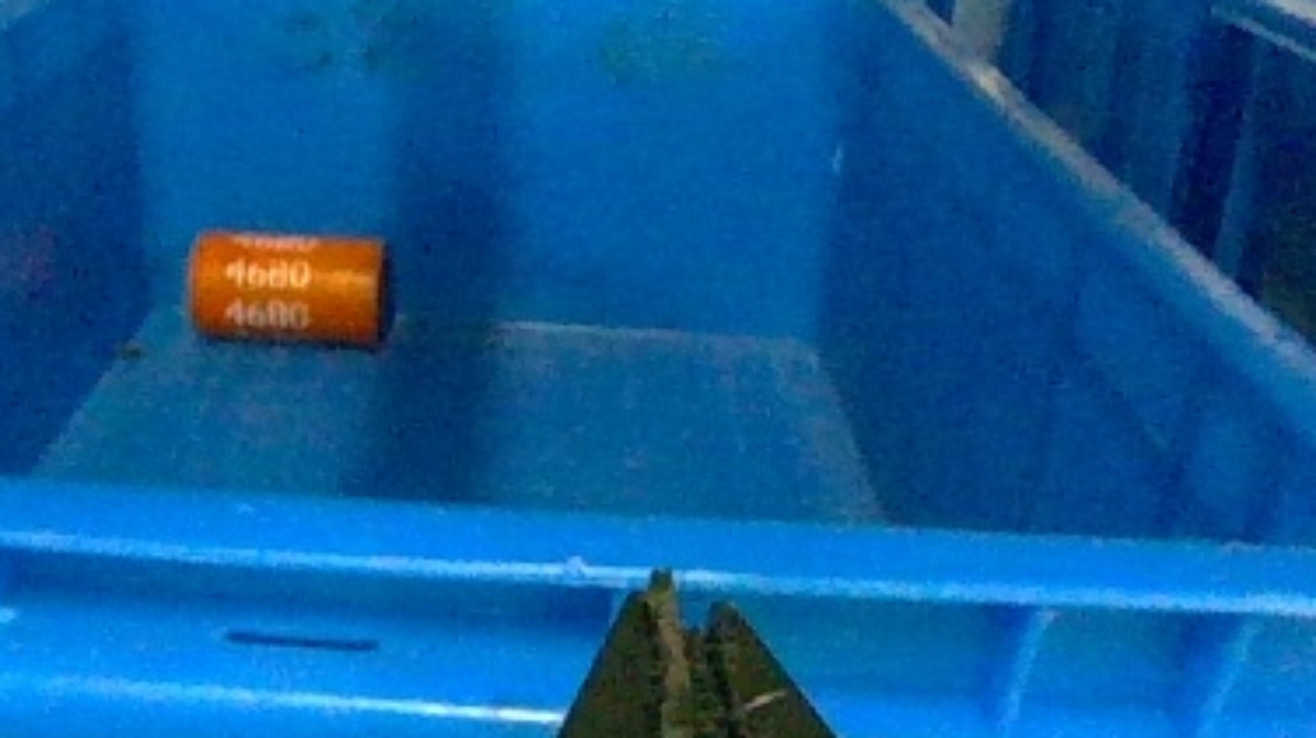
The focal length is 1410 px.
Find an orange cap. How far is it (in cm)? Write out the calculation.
Location: (257, 288)
Endpoints: (189, 283), (385, 293)
Size in pixels = sqrt((385 - 189)**2 + (293 - 283)**2) = 196 px
Physical size ~ 7.9 cm
Distance from the camera = focal length * physical size / size in pixels = 1410 * 7.9 / 196 = 56.8 cm
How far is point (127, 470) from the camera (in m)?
0.50
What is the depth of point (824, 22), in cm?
56.1
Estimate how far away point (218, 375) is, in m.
0.57
